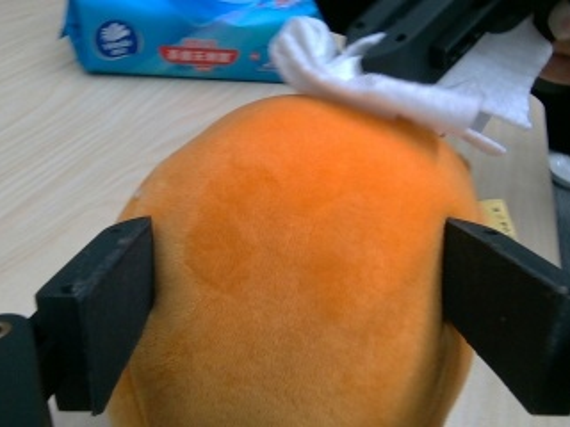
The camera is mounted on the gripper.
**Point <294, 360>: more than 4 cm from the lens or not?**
yes

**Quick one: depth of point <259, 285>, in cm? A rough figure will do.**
around 8 cm

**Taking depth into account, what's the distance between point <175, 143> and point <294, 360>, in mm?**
around 208 mm

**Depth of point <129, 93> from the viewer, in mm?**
around 289 mm

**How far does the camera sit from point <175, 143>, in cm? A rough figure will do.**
around 26 cm

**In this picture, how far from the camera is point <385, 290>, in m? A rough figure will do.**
around 0.08 m

